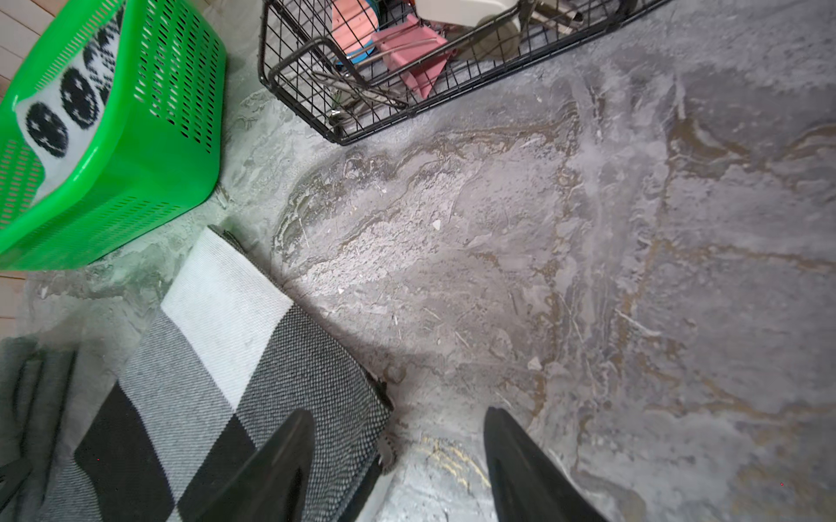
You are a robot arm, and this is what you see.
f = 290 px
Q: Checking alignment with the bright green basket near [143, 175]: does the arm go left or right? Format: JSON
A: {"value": "left"}
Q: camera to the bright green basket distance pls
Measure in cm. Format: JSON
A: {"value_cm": 23.5}
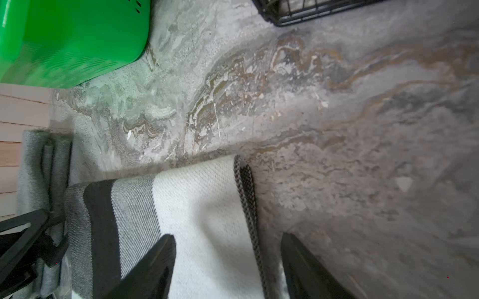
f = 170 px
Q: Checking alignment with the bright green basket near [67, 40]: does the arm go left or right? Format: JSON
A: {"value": "left"}
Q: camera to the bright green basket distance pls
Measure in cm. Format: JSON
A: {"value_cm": 14.2}
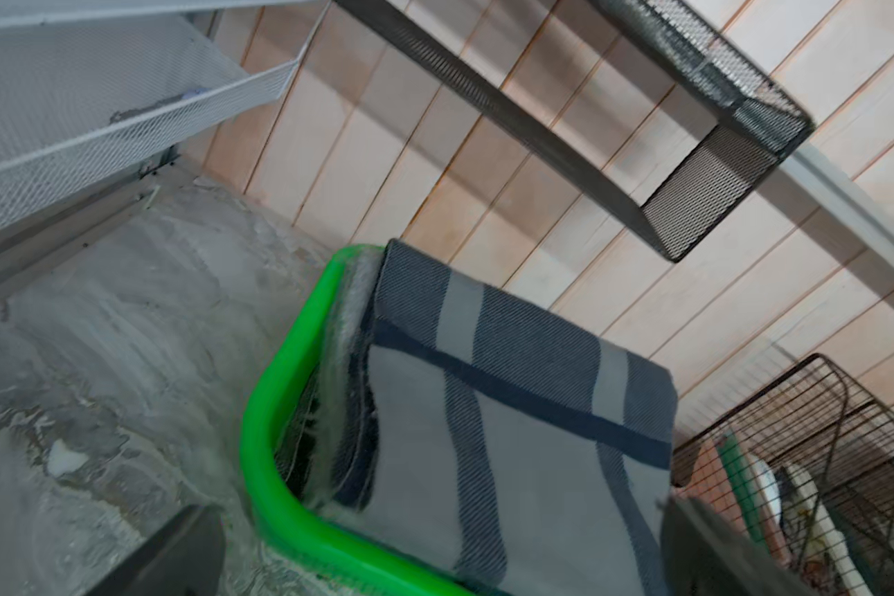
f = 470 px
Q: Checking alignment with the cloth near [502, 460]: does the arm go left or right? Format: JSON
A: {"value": "right"}
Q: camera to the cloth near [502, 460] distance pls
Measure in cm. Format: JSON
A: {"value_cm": 29.1}
